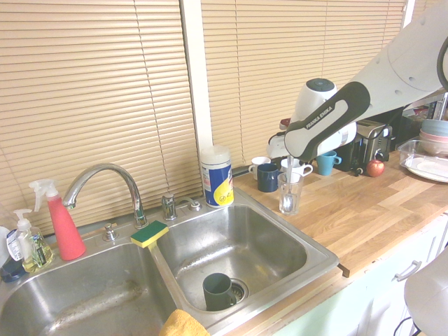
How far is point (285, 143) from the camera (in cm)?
81.6
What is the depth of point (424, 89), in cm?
44.7
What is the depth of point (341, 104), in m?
0.526
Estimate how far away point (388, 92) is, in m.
0.472
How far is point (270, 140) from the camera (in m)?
0.812
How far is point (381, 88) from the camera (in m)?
0.476
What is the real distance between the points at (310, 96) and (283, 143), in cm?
17.2
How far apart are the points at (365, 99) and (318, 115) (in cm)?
10.6
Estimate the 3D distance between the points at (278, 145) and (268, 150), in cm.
4.3
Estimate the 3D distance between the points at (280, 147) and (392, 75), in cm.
39.6
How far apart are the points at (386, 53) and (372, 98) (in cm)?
7.4
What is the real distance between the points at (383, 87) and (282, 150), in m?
0.388
